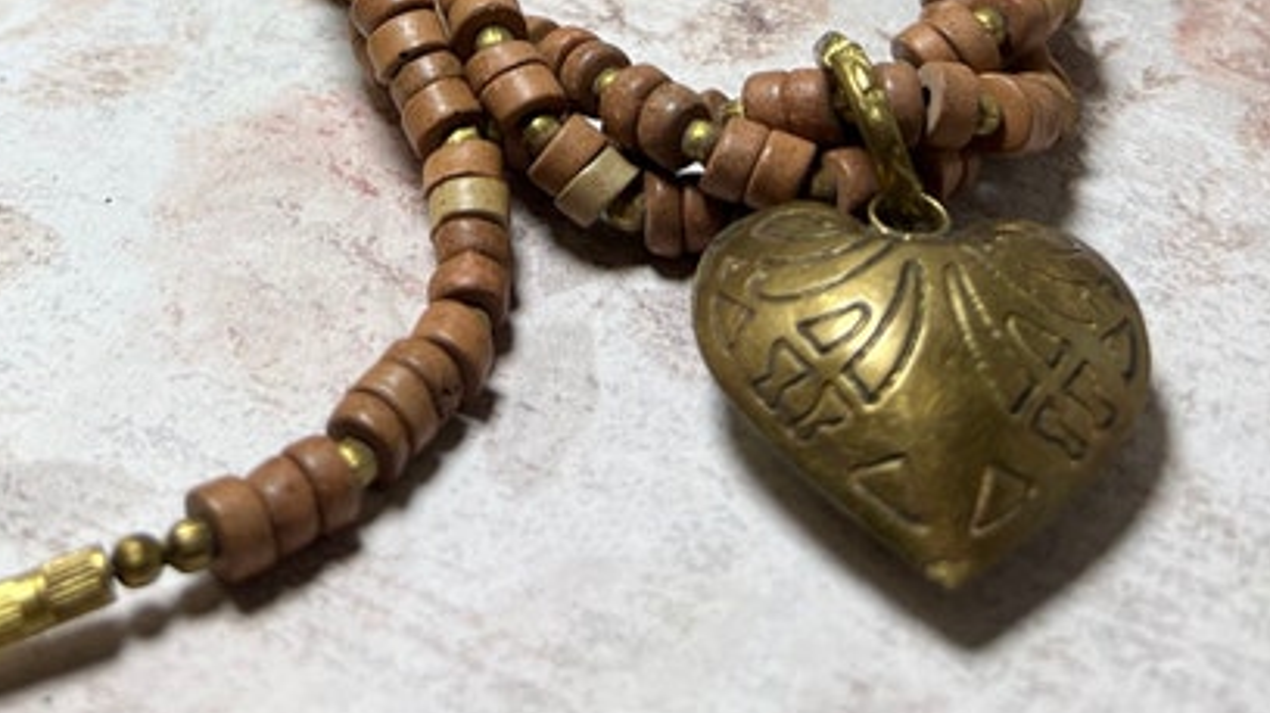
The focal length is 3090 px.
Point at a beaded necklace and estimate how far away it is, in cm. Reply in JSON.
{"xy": [524, 98], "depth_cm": 32.3}
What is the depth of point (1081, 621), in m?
0.28
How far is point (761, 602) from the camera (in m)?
0.28
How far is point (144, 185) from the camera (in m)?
0.34
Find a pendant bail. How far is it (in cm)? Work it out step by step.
Location: (879, 141)
Edges: (832, 32), (922, 231)
Size in the image = sqrt((922 - 832)**2 + (231 - 32)**2) = 218 px
Actual size ~ 2.2 cm
Depth = focal length * actual size / size in the image = 3090 * 2.2 / 218 = 31.2 cm
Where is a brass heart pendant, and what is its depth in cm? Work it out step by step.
Location: (926, 372)
Edges: (695, 294), (1125, 434)
Size in the image = sqrt((1125 - 695)**2 + (434 - 294)**2) = 452 px
Actual size ~ 4.2 cm
Depth = focal length * actual size / size in the image = 3090 * 4.2 / 452 = 28.7 cm
